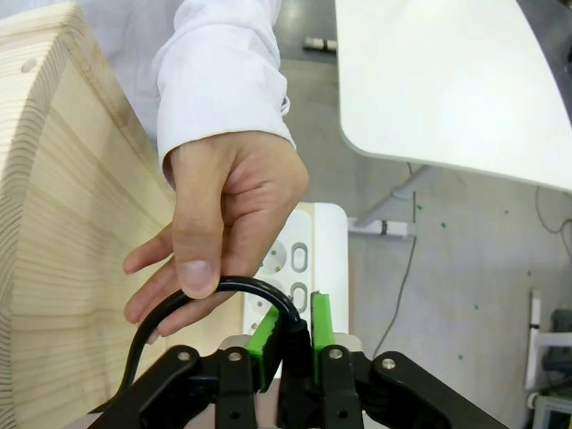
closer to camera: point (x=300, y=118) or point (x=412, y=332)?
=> point (x=412, y=332)
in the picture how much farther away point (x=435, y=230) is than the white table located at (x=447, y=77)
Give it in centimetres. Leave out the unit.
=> 86.9
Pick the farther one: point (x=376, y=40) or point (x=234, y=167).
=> point (x=376, y=40)
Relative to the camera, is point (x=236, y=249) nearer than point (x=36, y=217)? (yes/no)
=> no
